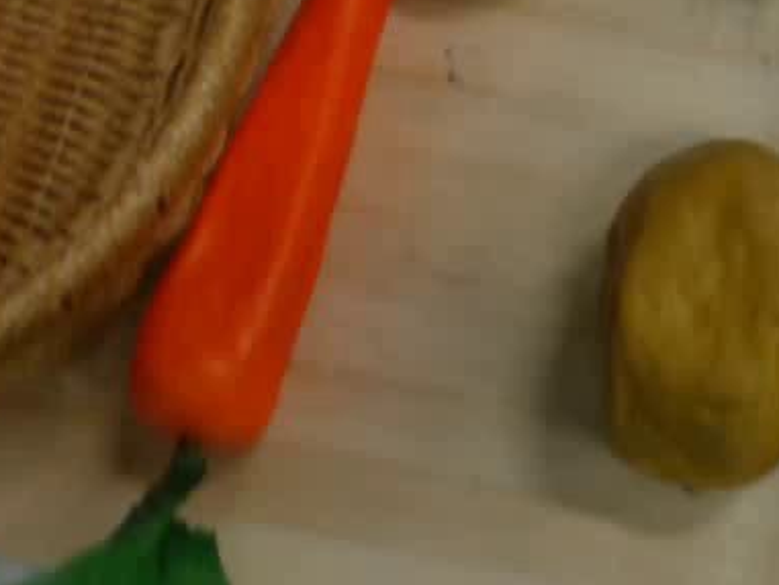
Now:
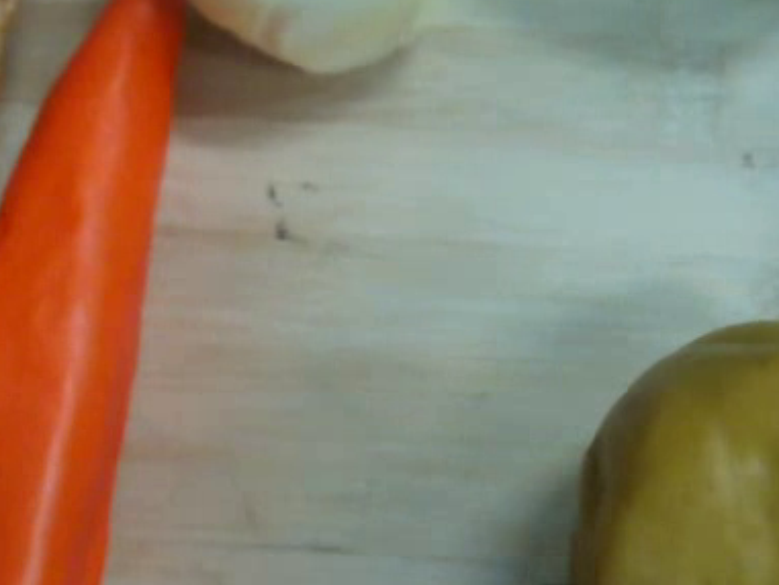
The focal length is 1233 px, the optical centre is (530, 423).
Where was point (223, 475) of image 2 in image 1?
[397, 226]
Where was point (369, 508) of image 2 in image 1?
[485, 258]
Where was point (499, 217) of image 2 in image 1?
[594, 82]
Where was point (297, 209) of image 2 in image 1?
[463, 64]
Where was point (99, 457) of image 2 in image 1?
[330, 188]
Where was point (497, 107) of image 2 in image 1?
[603, 9]
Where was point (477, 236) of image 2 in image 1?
[578, 92]
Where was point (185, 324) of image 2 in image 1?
[384, 129]
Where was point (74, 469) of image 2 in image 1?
[317, 190]
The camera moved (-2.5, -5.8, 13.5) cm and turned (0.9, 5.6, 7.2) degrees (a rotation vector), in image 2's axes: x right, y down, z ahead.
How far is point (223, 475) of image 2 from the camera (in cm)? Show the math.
In image 1: (397, 226)
Lens distortion: small
Corrected for the turn = (397, 226) rotated by (-0.9, -5.6, -7.2) degrees = (251, 269)
Shift in y = 269 - 475 = -206 px
Pixels from centre = 269 - 423 = -154 px
Depth = (focal length · move down - pixels from centre · move ahead) / shift = (1233 · (-5.8) - (-154) · 13.5) / (-206) = (-7151.4 - (-2079)) / (-206) = -5072.4 / (-206) = 24.6 cm
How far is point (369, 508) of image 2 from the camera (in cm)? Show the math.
In image 1: (485, 258)
Lens distortion: small
Corrected for the turn = (485, 258) rotated by (-0.9, -5.6, -7.2) degrees = (345, 291)
Shift in y = 291 - 508 = -217 px
Pixels from centre = 291 - 423 = -132 px
Depth = (focal length · move down - pixels from centre · move ahead) / shift = (1233 · (-5.8) - (-132) · 13.5) / (-217) = (-7151.4 - (-1782)) / (-217) = -5369.4 / (-217) = 24.7 cm
